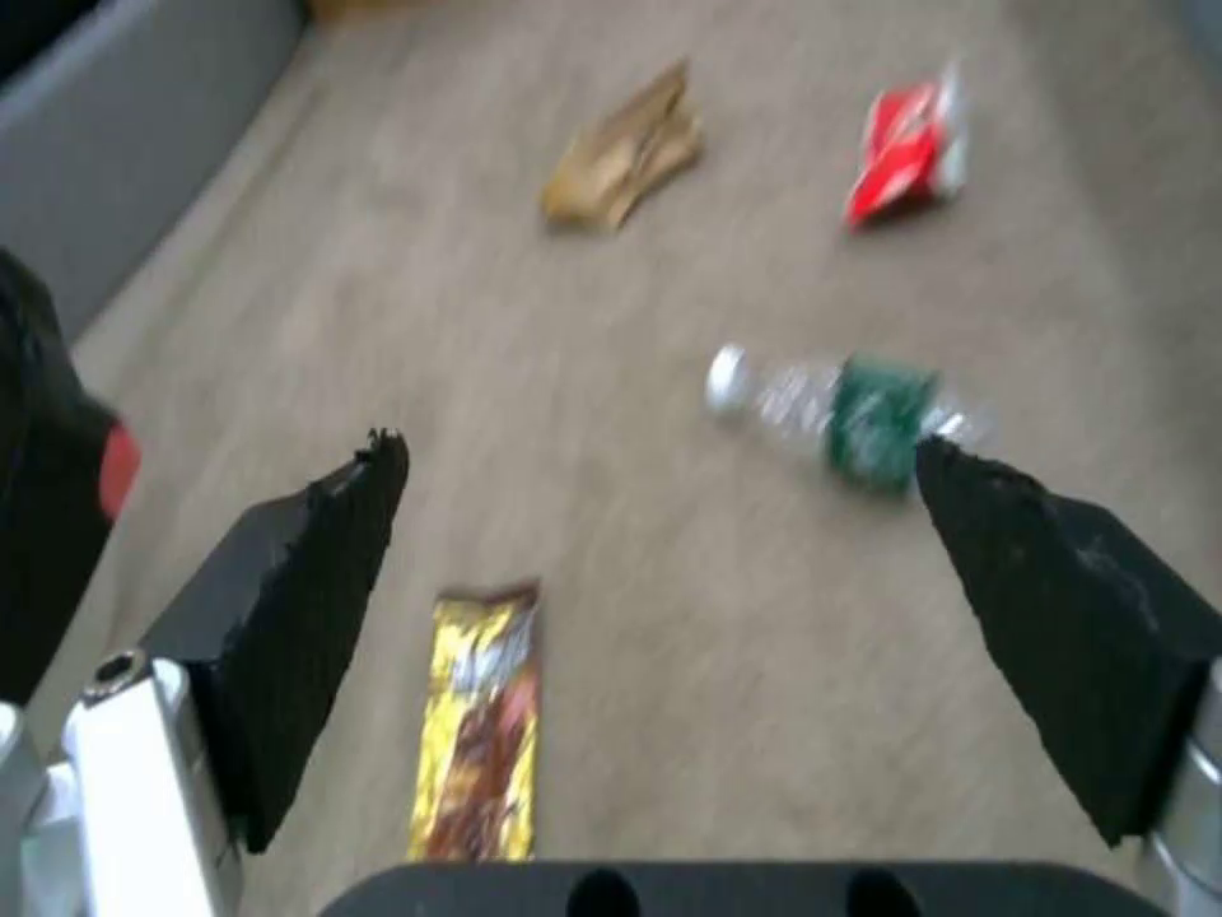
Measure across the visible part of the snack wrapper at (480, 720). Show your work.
Real span ≈ 7.6 cm
Edge pixels: (422, 717), (538, 723)
Span in pixels = √((538 − 422)² + (723 − 717)²) = 116 px
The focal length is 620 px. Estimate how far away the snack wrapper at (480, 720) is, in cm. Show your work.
Distance = focal length × real span / span in pixels = 620 × 7.6 / 116 = 40.6 cm
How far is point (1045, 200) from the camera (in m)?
0.505
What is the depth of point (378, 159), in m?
0.806
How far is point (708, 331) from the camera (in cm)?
51.6
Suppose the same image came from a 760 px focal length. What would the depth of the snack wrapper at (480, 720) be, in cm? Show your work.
Distance = focal length × real span / span in pixels = 760 × 7.6 / 116 = 49.8 cm
